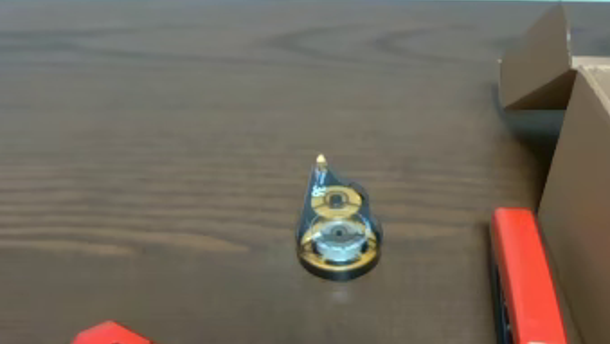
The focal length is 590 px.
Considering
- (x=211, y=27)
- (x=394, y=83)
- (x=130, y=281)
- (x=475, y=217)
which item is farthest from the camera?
(x=211, y=27)

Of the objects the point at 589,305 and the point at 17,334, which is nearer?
the point at 589,305

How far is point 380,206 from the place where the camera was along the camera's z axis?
348 millimetres

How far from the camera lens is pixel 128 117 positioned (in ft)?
1.417

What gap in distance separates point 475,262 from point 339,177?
0.105m

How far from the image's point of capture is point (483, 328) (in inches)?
10.77

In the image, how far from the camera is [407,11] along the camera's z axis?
1.856 feet

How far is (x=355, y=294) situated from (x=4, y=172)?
23.7 cm

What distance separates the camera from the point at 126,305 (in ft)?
0.978

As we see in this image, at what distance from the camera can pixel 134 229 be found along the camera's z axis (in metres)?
0.342

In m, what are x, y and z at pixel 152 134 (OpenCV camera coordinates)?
(-0.102, -0.025, 0.417)

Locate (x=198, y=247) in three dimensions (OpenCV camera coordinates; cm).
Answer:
(-5.7, 4.2, 32.8)

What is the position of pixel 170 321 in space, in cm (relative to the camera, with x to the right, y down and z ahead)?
(-6.5, 7.3, 28.9)

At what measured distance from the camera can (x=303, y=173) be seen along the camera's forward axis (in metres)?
0.375

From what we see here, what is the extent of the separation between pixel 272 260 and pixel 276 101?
161mm

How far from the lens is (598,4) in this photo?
57.6 centimetres

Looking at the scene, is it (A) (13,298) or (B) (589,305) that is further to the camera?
(A) (13,298)

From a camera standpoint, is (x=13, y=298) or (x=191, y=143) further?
(x=191, y=143)

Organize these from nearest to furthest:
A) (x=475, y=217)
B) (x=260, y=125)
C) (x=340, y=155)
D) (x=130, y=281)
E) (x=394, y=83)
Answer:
(x=130, y=281), (x=475, y=217), (x=340, y=155), (x=260, y=125), (x=394, y=83)

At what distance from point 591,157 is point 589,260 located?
4.9cm

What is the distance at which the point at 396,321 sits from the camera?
0.921ft

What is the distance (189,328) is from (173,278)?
0.035 meters
